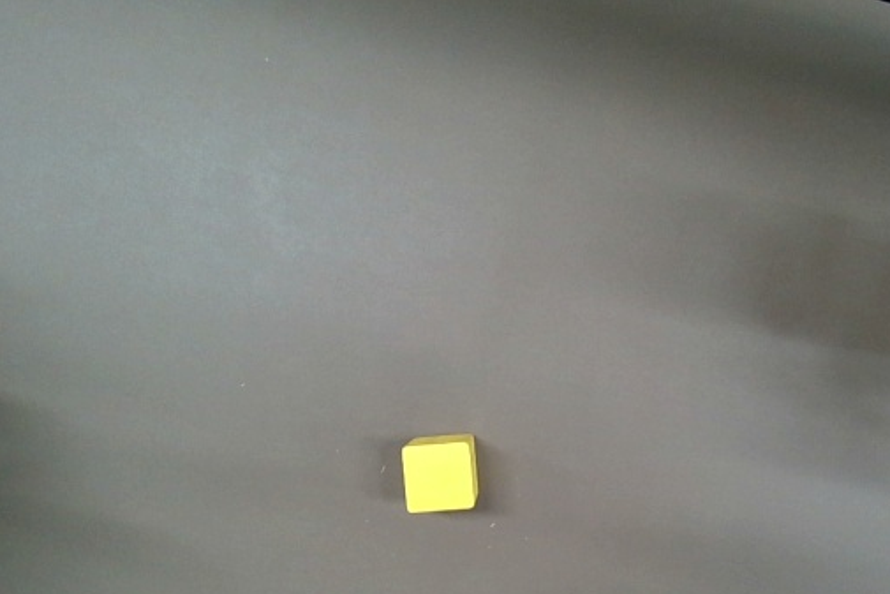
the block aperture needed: 54 millimeters.
